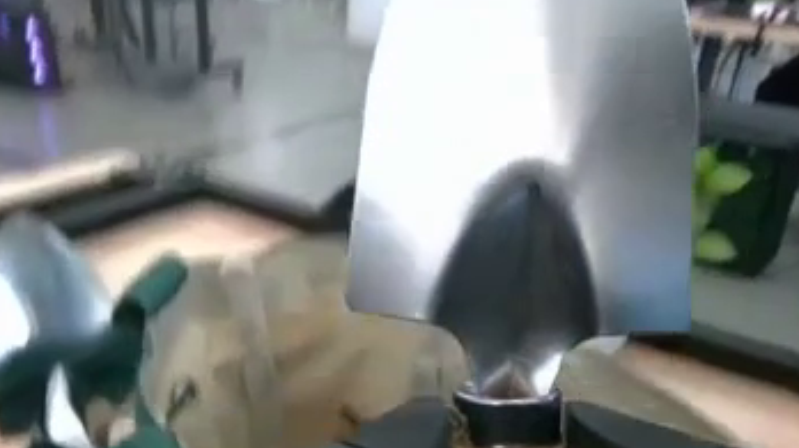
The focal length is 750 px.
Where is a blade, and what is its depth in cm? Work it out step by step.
Pixel: (522, 201)
Edge pixels: (362, 129), (695, 146)
Span in the image = sqrt((695 - 362)**2 + (146 - 129)**2) = 333 px
True span ~ 4.3 cm
Distance from the camera = focal length * true span / span in the image = 750 * 4.3 / 333 = 9.7 cm
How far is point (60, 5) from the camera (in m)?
4.65
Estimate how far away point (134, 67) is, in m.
5.05
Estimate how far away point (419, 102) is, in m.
0.09
